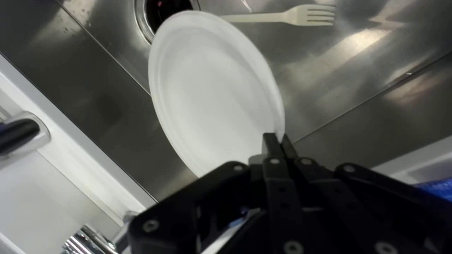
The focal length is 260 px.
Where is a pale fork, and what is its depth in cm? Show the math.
Location: (282, 17)
Opposite edges: (226, 15), (334, 15)
Span in the image = 334 - 226 = 108 px
Real span ~ 14.6 cm
Distance = focal length * real span / span in the image = 260 * 14.6 / 108 = 35.1 cm
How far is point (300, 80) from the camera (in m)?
0.377
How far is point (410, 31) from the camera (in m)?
0.303
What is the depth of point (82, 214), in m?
0.398
